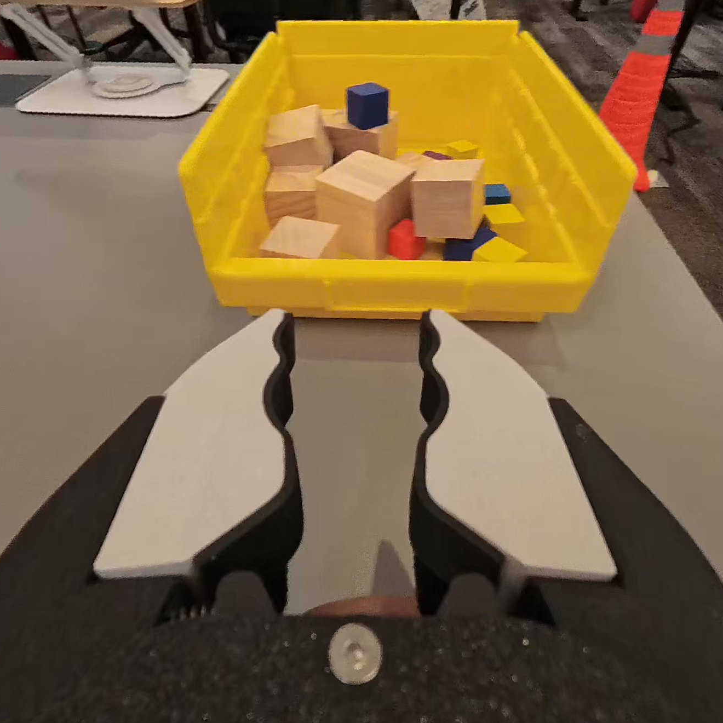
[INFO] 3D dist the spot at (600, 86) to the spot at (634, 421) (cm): 294.0
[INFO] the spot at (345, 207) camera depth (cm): 29.6
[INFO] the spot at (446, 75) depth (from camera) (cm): 39.9
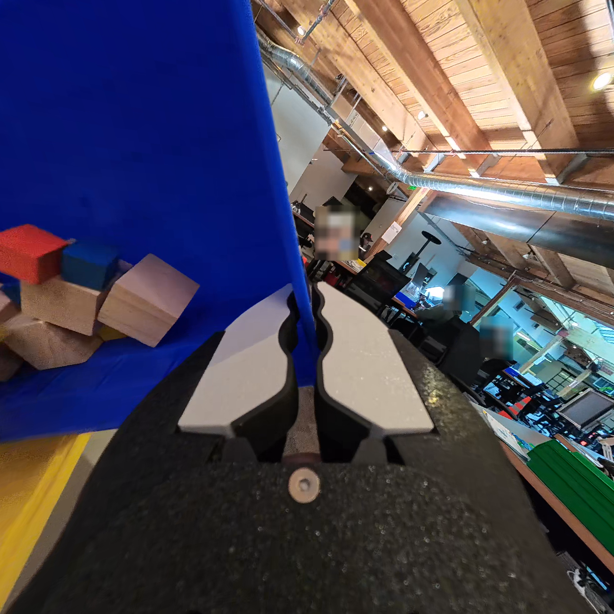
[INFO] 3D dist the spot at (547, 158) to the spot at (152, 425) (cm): 455.8
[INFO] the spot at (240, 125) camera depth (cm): 14.9
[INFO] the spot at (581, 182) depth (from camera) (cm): 314.9
